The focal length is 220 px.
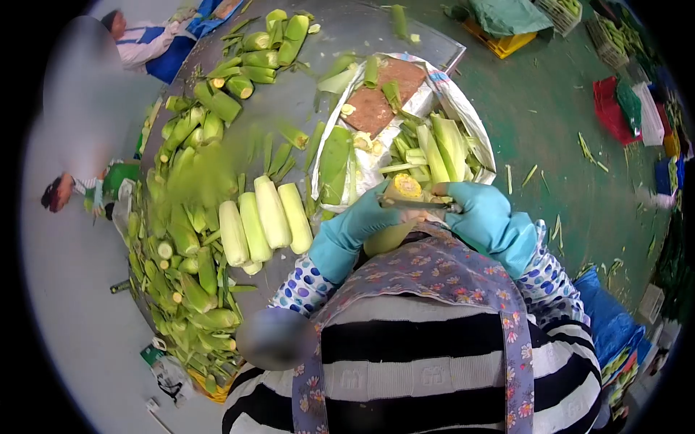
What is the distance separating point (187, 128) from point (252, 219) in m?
0.458

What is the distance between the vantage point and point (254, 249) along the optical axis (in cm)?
52.8

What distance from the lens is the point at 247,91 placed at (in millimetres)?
587

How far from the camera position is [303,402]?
13.1cm

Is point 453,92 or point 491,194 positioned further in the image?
point 453,92

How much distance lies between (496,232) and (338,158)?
377 mm

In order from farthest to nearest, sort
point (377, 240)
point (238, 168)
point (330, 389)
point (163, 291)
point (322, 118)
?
1. point (163, 291)
2. point (238, 168)
3. point (322, 118)
4. point (377, 240)
5. point (330, 389)

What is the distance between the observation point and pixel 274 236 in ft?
1.663

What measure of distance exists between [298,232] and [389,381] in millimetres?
464

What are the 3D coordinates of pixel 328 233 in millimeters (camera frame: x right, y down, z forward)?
(-52, 27, 364)

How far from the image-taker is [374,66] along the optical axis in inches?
18.07

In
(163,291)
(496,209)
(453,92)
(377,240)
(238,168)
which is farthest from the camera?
(163,291)

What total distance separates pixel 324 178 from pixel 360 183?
3.80 inches

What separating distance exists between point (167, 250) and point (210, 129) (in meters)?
0.511

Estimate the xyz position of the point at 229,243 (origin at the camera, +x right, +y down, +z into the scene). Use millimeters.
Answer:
(-325, 67, 483)

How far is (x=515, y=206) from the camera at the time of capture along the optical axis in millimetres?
1266

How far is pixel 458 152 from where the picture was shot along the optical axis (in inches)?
20.91

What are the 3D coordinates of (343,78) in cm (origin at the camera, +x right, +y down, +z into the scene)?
(-4.6, -37.1, 51.2)

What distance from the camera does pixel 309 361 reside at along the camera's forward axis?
166mm

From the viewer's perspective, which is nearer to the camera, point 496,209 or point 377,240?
point 496,209

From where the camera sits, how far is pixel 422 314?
0.555 ft

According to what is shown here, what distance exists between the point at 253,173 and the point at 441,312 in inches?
25.68

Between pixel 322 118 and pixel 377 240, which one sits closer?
pixel 377 240
